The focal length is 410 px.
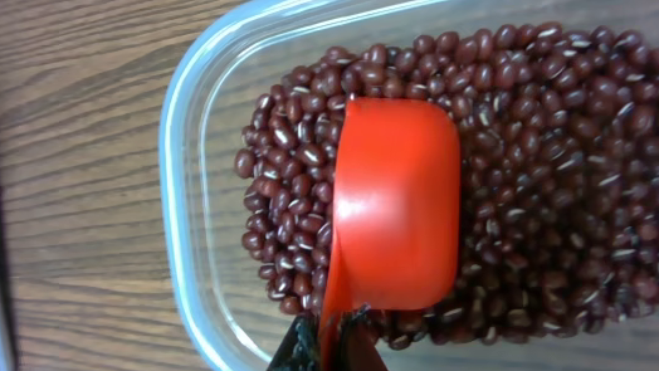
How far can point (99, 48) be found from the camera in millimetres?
218

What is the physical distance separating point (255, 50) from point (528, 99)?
119 millimetres

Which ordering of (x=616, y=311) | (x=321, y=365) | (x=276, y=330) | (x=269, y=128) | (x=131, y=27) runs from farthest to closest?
(x=131, y=27) > (x=276, y=330) > (x=269, y=128) > (x=616, y=311) > (x=321, y=365)

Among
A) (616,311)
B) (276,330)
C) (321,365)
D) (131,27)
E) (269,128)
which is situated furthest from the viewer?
(131,27)

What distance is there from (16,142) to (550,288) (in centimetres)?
28.2

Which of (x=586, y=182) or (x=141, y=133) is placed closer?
(x=586, y=182)

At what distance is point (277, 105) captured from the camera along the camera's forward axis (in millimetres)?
156

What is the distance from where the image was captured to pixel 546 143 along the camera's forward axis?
127mm

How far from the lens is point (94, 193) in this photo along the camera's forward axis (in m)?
0.223

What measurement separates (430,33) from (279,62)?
6.7cm

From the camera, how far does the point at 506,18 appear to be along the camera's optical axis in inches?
6.11

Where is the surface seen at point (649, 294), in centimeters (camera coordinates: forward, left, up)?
(11.8, -9.5, -3.2)

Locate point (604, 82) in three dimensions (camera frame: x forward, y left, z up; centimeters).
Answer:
(12.2, -8.4, 3.1)

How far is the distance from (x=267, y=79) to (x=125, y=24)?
0.089 metres

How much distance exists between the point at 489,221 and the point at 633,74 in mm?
62

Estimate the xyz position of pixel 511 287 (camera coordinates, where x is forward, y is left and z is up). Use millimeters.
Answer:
(131, -59, -33)

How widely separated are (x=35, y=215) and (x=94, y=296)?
6.1cm

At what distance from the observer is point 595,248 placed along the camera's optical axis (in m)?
0.124

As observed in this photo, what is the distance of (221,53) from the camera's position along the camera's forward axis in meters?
0.189

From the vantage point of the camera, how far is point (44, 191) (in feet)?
0.770

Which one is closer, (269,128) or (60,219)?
(269,128)

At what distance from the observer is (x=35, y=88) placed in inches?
9.21

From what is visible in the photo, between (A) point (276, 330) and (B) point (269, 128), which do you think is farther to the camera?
(A) point (276, 330)
